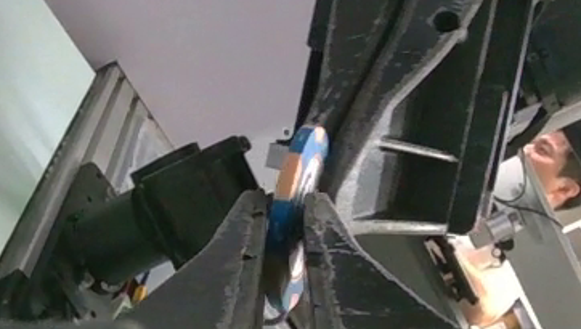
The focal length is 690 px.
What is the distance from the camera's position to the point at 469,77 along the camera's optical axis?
8.65 inches

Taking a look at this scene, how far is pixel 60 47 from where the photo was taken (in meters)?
0.680

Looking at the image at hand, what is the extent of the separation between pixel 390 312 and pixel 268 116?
761mm

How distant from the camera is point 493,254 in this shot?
3.576ft

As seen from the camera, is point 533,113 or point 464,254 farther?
point 464,254

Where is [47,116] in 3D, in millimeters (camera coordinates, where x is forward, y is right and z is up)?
(598, -211, 42)

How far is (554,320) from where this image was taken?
1.064 m

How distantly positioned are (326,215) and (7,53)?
528mm

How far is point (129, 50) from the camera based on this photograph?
786mm

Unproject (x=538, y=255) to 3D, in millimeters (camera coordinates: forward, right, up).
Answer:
(1055, 377, -138)

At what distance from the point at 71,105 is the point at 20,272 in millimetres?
232

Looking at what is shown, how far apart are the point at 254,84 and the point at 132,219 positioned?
347mm

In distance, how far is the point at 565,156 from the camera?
102.8 cm

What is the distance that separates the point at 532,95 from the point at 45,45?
500 mm

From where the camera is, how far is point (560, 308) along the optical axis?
1.050m

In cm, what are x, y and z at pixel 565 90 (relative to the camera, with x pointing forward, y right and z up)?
(29.2, 11.7, 3.2)

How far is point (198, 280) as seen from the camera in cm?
9.5

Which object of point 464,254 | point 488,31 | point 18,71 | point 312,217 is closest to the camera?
point 312,217

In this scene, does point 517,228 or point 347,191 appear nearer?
point 347,191

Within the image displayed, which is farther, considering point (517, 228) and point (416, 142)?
point (517, 228)

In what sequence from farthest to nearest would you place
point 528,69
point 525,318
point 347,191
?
point 525,318
point 528,69
point 347,191

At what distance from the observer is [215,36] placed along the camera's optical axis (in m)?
0.784

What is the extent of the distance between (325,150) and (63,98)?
1.740 ft
